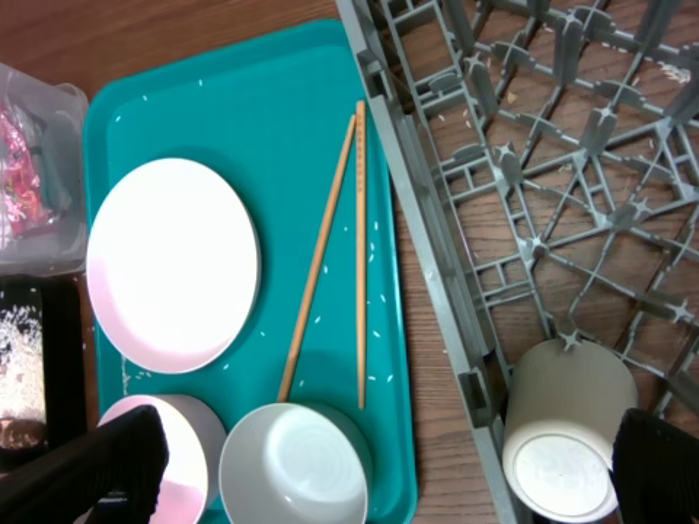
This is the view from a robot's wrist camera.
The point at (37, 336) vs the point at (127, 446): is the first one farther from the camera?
yes

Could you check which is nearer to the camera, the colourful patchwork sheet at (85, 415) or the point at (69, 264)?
can't see any colourful patchwork sheet

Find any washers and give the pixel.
no washers in view

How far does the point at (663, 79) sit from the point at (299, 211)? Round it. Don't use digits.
twenty-eight centimetres

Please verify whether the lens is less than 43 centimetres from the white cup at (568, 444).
yes

